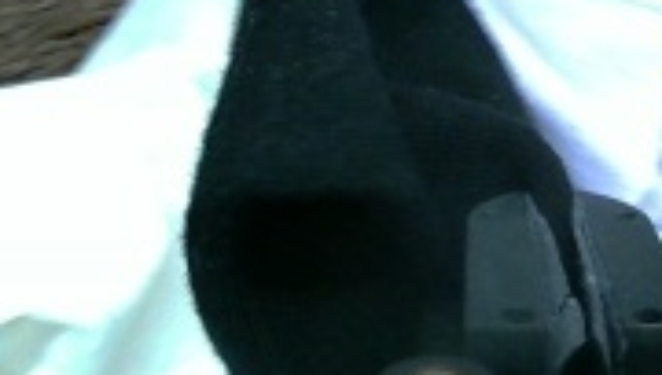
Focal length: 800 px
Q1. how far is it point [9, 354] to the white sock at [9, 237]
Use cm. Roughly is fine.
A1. 2 centimetres

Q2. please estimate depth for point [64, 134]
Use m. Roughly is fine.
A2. 0.15 metres

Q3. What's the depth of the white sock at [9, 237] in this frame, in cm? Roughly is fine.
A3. 15 centimetres

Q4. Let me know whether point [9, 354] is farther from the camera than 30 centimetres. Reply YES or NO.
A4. NO

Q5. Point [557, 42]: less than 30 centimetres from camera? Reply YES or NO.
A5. YES

